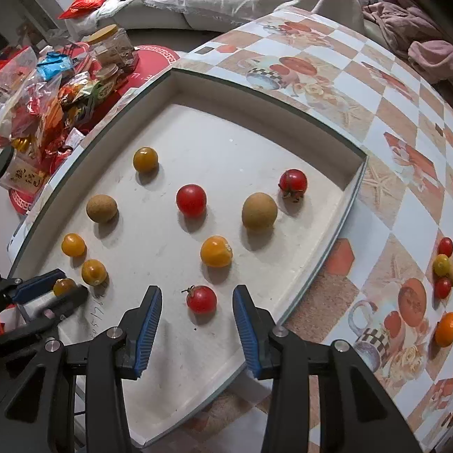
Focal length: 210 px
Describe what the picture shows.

Black gripper fingers with blue pads reach over a white tray holding small red, orange and brownish round fruits, on a table with a checkered, seashell-patterned covering.

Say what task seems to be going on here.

Picking up or sorting small fruits

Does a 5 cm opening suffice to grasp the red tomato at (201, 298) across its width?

Yep

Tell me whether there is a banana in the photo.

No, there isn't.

